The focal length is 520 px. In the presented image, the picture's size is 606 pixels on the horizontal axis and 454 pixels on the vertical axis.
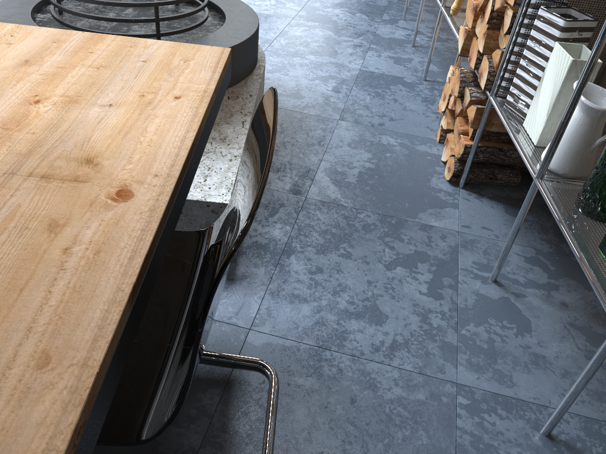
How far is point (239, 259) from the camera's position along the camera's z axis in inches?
69.1

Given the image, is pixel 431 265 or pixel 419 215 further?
pixel 419 215

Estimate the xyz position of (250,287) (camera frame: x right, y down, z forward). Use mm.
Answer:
(-167, 195, 1658)

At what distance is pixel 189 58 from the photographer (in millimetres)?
1206

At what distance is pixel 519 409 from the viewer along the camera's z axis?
1407 mm

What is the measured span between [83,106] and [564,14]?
5.16ft

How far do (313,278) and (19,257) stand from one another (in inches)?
44.7

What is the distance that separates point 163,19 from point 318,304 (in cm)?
129

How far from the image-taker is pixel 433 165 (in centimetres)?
235

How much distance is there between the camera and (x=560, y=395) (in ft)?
4.77

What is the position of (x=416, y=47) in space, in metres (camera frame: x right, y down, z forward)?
(0.77, -1.21, 3.54)

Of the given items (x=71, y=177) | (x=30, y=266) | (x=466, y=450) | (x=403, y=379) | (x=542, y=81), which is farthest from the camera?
(x=542, y=81)

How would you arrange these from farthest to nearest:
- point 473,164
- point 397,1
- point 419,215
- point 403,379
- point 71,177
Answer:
point 397,1, point 473,164, point 419,215, point 403,379, point 71,177

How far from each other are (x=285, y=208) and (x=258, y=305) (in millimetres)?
503

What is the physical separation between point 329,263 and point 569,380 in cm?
79

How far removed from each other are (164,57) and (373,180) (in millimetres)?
1201

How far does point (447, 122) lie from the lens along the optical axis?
2.42 metres

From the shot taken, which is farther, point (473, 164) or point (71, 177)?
point (473, 164)

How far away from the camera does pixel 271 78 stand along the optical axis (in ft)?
9.58

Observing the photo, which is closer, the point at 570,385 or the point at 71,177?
the point at 71,177

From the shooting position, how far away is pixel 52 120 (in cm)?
93

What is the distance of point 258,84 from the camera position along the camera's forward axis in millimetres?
2248

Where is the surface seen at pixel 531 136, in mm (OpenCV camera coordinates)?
(749, -294, 1719)
